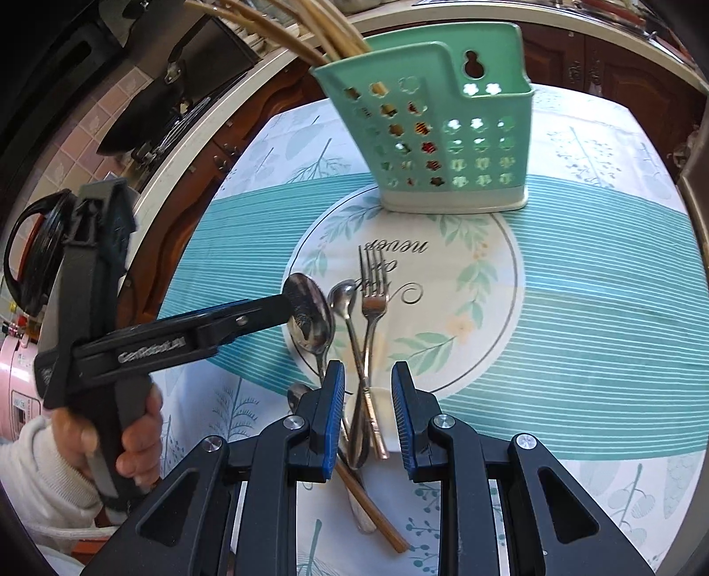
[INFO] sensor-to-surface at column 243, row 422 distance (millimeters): 223
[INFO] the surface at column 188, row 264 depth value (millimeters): 378
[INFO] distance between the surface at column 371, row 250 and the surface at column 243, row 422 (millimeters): 193
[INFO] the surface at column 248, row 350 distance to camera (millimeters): 251
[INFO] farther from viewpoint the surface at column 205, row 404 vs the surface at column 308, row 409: surface at column 205, row 404
